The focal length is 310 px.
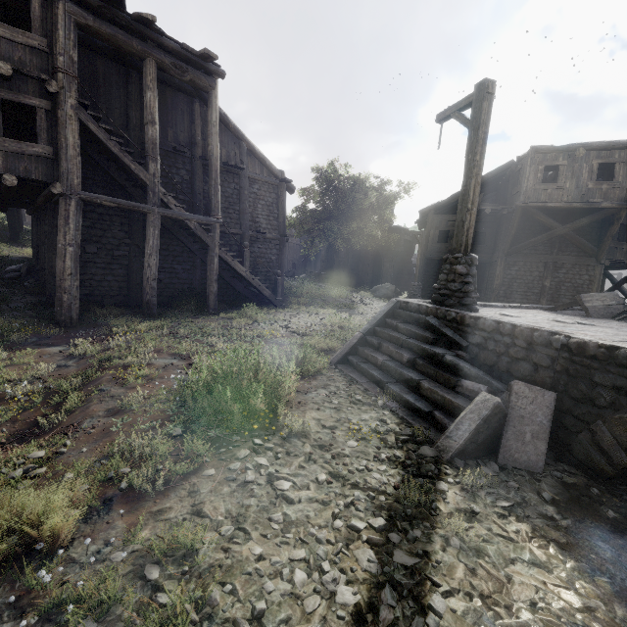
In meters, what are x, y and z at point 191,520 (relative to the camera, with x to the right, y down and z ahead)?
(-0.99, 1.68, 2.55)

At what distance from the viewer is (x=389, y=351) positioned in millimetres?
6539

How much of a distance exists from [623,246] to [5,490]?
2574 centimetres

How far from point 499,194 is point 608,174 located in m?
6.70

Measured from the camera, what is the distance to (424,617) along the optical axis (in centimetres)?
209

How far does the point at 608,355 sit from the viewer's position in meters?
3.69

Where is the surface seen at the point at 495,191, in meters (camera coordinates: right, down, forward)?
(14.69, -9.86, 25.34)

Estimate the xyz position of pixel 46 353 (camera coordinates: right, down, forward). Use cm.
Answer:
(-644, 96, 757)

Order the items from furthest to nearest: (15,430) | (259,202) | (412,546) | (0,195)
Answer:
(259,202) → (0,195) → (15,430) → (412,546)

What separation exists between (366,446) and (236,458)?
5.40ft

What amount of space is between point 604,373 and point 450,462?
210 centimetres

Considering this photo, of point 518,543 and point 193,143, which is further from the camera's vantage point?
point 193,143

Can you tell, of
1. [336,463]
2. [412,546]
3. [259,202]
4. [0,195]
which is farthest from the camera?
[259,202]

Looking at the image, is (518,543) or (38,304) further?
(38,304)

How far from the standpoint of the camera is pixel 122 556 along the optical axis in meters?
2.33

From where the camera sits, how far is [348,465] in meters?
3.63

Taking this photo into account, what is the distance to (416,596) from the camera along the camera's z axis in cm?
222

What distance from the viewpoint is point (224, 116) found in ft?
47.1

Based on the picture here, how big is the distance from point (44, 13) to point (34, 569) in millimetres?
13155

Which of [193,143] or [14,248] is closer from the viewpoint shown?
[193,143]

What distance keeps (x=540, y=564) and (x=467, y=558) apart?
0.59 metres

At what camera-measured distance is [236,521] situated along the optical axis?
2734 millimetres

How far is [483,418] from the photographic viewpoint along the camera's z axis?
3971 mm
